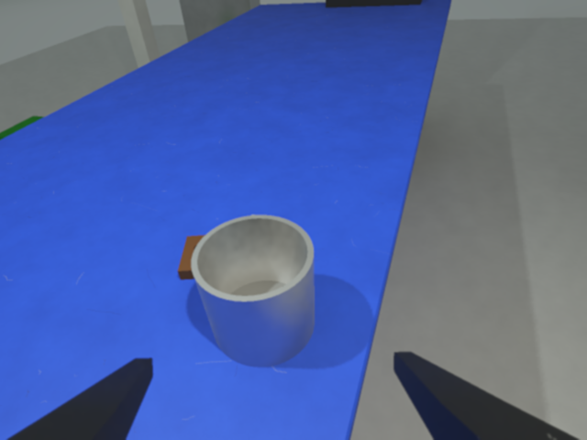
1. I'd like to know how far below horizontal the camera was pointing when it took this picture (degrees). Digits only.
39
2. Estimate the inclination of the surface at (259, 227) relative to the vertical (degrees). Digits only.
1
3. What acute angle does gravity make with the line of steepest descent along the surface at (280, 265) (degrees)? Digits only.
1
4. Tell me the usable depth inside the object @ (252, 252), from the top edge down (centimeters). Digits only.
8.0
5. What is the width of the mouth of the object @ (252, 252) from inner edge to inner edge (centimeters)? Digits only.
8.8
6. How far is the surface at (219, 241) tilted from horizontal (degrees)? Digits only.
89
